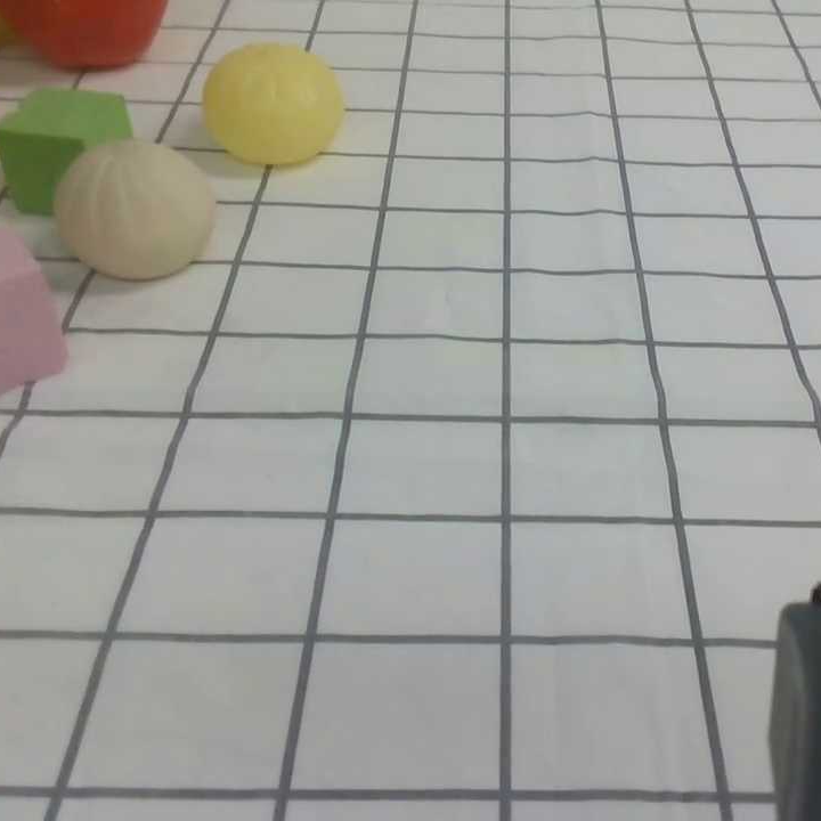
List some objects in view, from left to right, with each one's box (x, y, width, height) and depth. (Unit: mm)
- beige ball: [54, 140, 162, 141], 338 mm
- yellow ball: [202, 43, 142, 122], 394 mm

